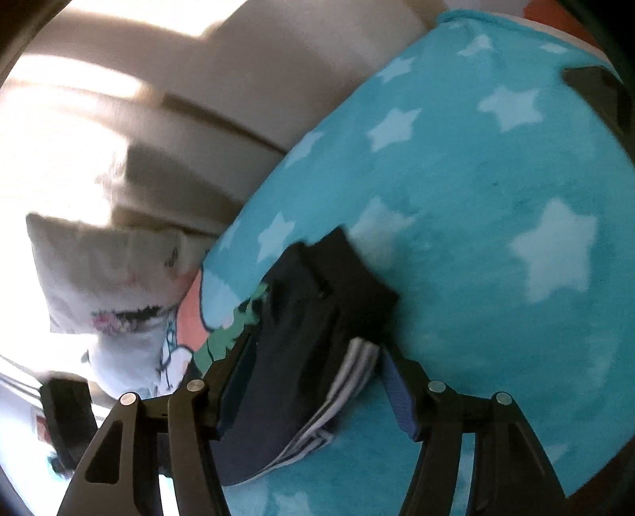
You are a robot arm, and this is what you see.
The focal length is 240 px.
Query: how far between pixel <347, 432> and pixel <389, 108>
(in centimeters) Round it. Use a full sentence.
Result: Pixel <347, 432> and pixel <389, 108> sit about 27 cm from each other.
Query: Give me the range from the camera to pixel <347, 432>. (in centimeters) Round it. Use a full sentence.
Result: Measured from the camera, pixel <347, 432> is 13 cm away.
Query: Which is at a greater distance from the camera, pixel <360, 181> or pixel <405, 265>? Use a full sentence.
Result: Between pixel <405, 265> and pixel <360, 181>, the one that lies farther from the camera is pixel <360, 181>.
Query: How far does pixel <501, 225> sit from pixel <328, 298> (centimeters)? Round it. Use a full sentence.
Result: The distance of pixel <328, 298> from pixel <501, 225> is about 11 cm.
